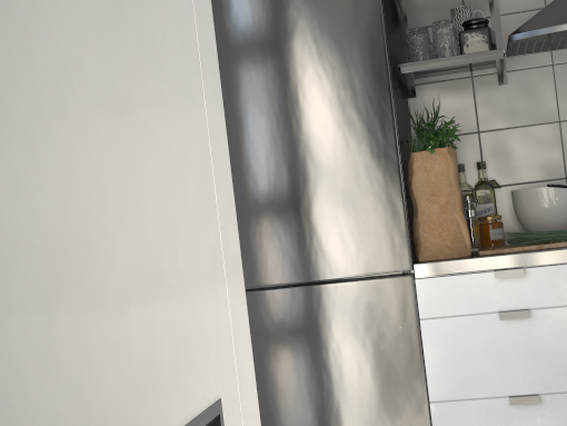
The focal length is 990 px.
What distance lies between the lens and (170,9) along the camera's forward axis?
100cm

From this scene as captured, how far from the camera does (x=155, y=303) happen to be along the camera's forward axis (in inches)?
33.6

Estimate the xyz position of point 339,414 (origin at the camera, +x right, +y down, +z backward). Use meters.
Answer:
(0.16, 0.58, -2.83)

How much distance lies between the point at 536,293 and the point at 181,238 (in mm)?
1973

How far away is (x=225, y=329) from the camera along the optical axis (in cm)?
106

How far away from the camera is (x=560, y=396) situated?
108 inches

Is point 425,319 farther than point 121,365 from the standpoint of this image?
Yes

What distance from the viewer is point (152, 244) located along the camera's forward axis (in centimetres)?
87

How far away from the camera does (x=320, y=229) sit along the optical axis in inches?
112

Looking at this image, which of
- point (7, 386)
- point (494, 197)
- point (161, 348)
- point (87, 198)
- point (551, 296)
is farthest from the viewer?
point (494, 197)

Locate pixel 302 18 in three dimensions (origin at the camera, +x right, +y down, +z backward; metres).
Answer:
(0.06, -0.56, -2.83)

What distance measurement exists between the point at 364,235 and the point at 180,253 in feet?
6.25

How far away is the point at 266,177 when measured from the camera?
2865 mm

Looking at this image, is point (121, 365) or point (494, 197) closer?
point (121, 365)

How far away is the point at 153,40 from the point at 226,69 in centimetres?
197

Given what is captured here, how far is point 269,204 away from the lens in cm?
286

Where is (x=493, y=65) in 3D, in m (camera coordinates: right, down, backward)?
(0.70, -0.49, -3.31)

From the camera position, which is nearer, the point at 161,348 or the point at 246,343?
the point at 161,348

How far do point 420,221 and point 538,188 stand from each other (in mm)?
466

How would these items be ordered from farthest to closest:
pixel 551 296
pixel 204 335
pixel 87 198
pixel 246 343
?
pixel 551 296 → pixel 246 343 → pixel 204 335 → pixel 87 198

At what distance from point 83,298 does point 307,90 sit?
2179 mm

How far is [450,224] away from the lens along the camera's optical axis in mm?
2861

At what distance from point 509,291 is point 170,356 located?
6.62ft
